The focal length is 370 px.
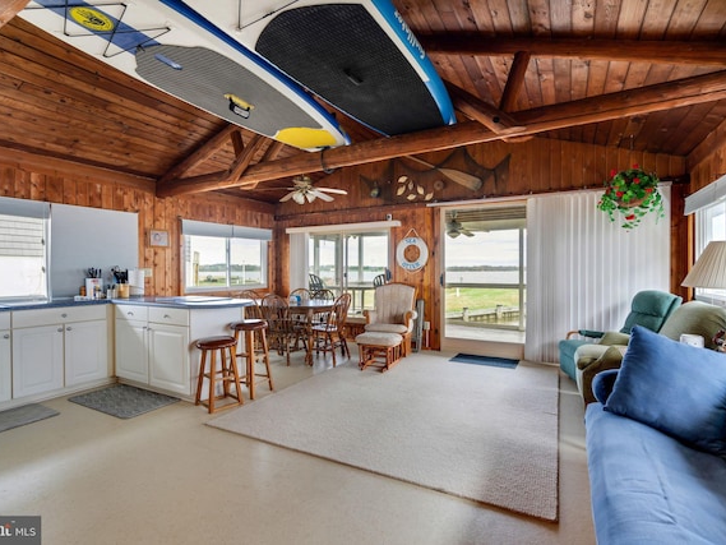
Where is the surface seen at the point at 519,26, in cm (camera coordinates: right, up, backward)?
(108, 170, -254)

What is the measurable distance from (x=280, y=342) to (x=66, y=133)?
11.5 feet

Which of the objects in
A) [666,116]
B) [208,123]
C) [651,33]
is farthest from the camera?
[208,123]

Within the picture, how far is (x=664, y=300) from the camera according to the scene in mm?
3567

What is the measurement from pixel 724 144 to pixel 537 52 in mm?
1938

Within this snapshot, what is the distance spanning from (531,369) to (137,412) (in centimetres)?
426

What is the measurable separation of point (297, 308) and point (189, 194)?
2.42 m

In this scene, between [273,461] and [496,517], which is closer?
[496,517]

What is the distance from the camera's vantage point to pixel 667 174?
4121 millimetres

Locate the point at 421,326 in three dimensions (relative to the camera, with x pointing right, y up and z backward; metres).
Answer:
(0.87, -0.80, -5.48)

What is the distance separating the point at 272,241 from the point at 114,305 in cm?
332

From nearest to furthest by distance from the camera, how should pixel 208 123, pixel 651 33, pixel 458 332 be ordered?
pixel 651 33 → pixel 208 123 → pixel 458 332

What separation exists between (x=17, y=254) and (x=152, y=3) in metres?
3.60

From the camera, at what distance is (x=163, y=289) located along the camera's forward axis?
5.22 m

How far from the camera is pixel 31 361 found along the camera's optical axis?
3.38 m

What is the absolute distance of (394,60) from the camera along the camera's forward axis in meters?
2.22

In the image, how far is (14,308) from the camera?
3266 mm

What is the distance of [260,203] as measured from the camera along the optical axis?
6728 mm

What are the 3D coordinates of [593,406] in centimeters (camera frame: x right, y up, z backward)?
(137, -79, -218)

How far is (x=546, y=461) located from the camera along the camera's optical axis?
7.81ft

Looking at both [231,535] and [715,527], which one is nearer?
[715,527]

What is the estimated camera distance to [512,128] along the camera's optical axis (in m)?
3.01

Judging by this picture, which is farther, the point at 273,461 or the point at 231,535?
the point at 273,461
